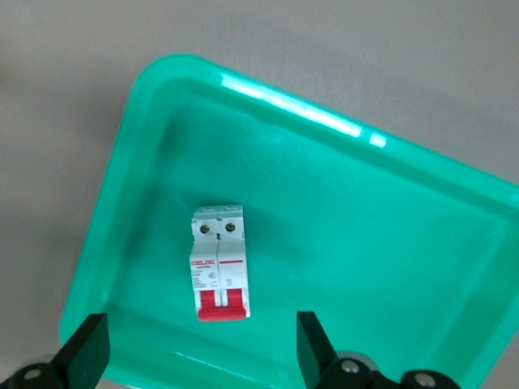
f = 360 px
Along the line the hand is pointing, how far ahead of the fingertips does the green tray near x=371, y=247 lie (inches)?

Around 5.0 in

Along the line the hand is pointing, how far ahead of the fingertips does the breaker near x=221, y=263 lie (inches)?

Around 2.6 in

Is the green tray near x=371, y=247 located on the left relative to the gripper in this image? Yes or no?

No

